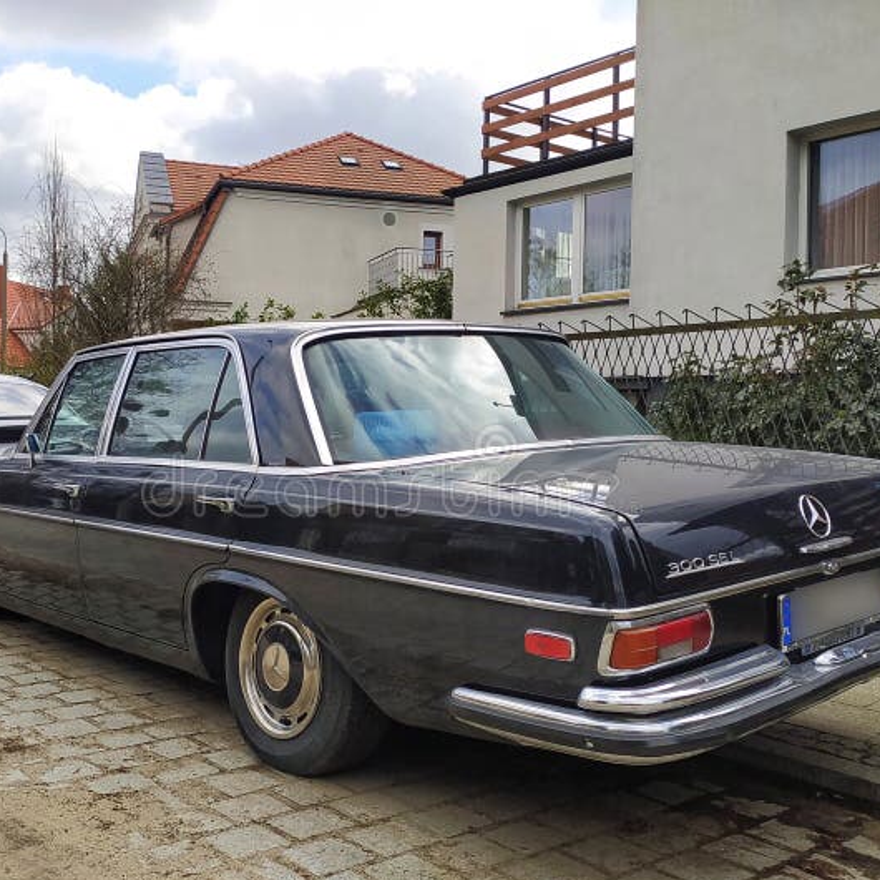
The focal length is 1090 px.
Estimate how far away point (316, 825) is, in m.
3.469
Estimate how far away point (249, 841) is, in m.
3.324
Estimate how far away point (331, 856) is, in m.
3.219
